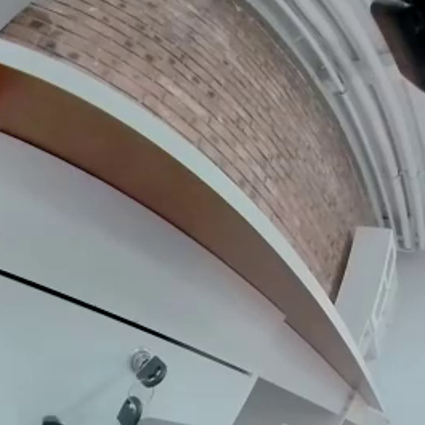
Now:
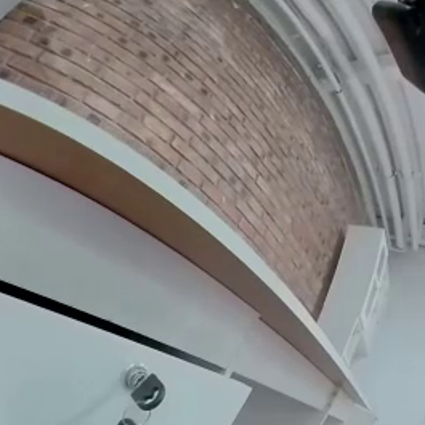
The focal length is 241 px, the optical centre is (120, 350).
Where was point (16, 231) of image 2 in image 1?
[36, 221]
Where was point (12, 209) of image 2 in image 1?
[31, 197]
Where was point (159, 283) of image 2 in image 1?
[187, 280]
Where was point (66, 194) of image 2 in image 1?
[90, 183]
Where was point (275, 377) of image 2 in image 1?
[296, 381]
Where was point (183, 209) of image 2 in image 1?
[223, 196]
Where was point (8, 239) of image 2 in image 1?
[28, 230]
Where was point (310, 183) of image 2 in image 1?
[317, 185]
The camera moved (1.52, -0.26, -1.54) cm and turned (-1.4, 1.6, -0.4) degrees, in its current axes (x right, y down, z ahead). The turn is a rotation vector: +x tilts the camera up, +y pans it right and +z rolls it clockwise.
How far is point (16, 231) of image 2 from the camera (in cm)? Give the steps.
In image 1: (36, 221)
Lens distortion: too large to triangulate
Depth ≈ 14.4 cm
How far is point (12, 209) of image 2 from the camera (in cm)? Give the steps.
In image 1: (31, 197)
Lens distortion: too large to triangulate
Depth ≈ 13.7 cm
